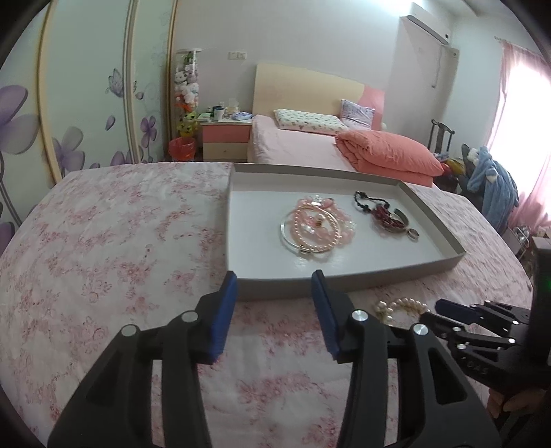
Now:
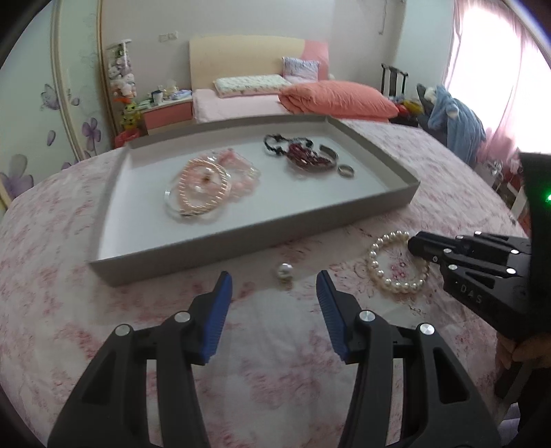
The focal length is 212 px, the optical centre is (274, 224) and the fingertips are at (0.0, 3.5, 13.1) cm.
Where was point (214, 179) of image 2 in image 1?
[325, 224]
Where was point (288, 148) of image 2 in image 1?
[375, 208]
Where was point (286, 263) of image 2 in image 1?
[382, 301]
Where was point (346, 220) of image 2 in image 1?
[415, 276]
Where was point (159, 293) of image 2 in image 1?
[283, 313]
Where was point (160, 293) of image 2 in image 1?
[284, 313]
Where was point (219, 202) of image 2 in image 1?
[333, 246]
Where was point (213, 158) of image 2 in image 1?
[318, 204]
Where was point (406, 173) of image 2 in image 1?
[457, 243]
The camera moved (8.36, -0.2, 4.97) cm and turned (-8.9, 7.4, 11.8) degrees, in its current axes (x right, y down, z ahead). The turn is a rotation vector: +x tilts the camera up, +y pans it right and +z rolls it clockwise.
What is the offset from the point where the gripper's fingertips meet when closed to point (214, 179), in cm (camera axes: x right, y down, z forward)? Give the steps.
Match in image 1: (325, 224)
Lens distortion: small
Corrected for the turn = (325, 224) rotated by (8.9, -7.4, -11.8) degrees = (293, 184)
Parallax in x = 293 - 214 = 79 px
Pixels from centre = 293 - 274 = 19 px
Depth = (focal length * move right - pixels from centre * move ahead) / parallax = (212 * 8.36 - 19 * 4.97) / 79 = (1772.32 - 94.43) / 79 = 1677.89 / 79 = 21.2 cm
Right of the camera ≈ -6.3 cm
Down from the camera ≈ -4.8 cm
From the fingertips = (right, down, depth) - fingertips = (-6.3, -4.8, 21.2) - (0.0, 3.5, 13.1) = (-6.3, -8.3, 8.1) cm
Between the fingers? no
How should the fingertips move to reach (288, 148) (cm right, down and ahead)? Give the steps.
Match in image 1: (375, 208)
Lens distortion: too large to triangulate
Depth by eye ≈ 24.9 cm
Right of the camera ≈ 1.7 cm
Down from the camera ≈ -9.5 cm
From the fingertips = (right, down, depth) - fingertips = (1.7, -9.5, 24.9) - (0.0, 3.5, 13.1) = (1.7, -13.0, 11.8) cm
Between the fingers? no
